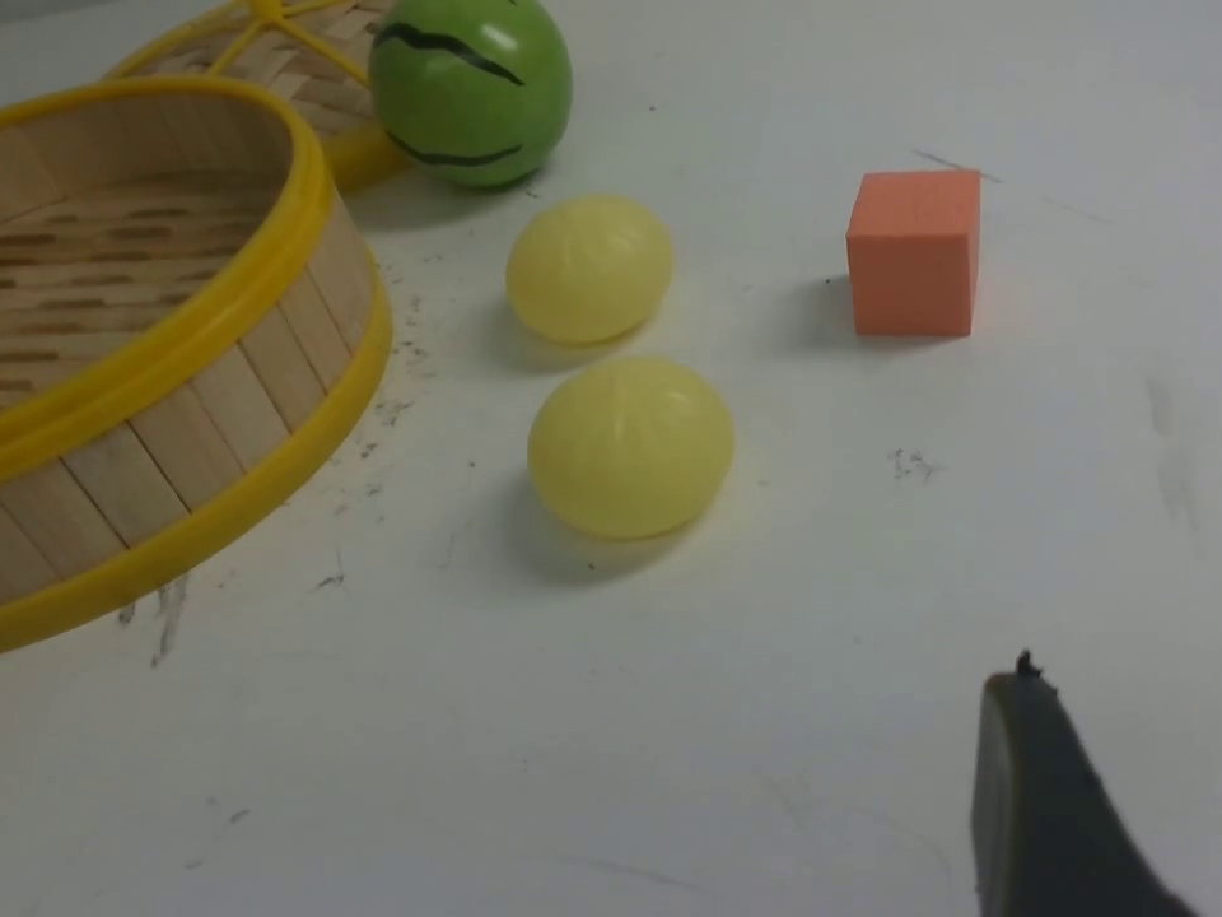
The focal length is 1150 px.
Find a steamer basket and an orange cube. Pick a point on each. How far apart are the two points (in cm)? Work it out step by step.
Steamer basket: pixel (163, 352), depth ≈ 29.9 cm
Orange cube: pixel (915, 218), depth ≈ 32.1 cm
Offset across the image ≈ 20.2 cm
Depth offset = 32.1 - 29.9 = 2.2 cm
Total distance = sqrt(offset across the image^2 + depth offset^2) = sqrt(20.2^2 + 2.2^2) = 20.3 cm
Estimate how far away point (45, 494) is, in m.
0.297
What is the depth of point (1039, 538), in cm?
27.9
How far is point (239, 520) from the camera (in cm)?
33.5
